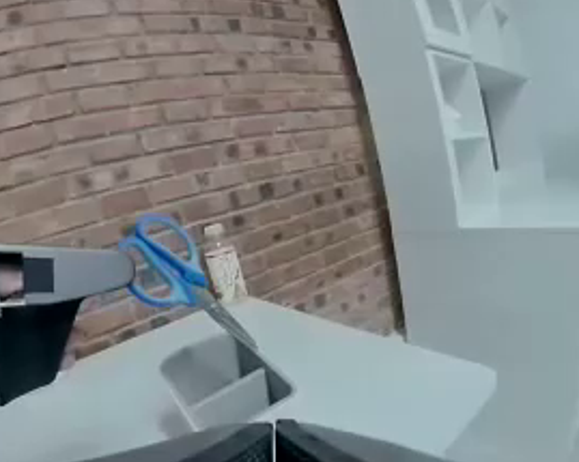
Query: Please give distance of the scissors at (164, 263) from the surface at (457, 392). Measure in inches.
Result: 11.7in
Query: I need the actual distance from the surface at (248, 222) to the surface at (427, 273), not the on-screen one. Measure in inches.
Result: 23.0in
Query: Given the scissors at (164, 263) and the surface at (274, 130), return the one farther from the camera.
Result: the surface at (274, 130)
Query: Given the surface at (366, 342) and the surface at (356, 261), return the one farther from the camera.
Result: the surface at (356, 261)
